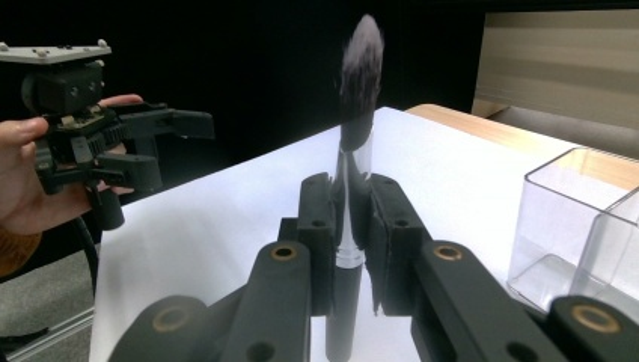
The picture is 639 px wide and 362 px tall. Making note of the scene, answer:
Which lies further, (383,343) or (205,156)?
(205,156)

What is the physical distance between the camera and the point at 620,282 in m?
0.176

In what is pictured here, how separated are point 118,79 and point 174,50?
13.7 cm

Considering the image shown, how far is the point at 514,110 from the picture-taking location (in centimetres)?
180.6

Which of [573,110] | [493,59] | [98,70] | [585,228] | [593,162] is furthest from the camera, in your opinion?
[493,59]

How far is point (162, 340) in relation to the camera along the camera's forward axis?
48 millimetres

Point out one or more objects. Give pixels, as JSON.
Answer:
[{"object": "makeup brush", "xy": [351, 142]}]

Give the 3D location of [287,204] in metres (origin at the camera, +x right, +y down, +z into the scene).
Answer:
(-0.039, 0.029, 0.400)

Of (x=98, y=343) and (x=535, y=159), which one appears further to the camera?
(x=535, y=159)

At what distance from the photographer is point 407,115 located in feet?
1.836

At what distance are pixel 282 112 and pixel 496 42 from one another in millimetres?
1081

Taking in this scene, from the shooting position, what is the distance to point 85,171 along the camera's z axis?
0.711 ft

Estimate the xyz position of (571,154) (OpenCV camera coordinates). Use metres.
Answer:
(0.169, -0.017, 0.218)

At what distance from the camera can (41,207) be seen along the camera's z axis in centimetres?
28.0

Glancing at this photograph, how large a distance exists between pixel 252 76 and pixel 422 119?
50.7 centimetres

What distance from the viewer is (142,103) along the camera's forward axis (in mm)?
314

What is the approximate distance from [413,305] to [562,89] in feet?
5.186

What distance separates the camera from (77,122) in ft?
0.843
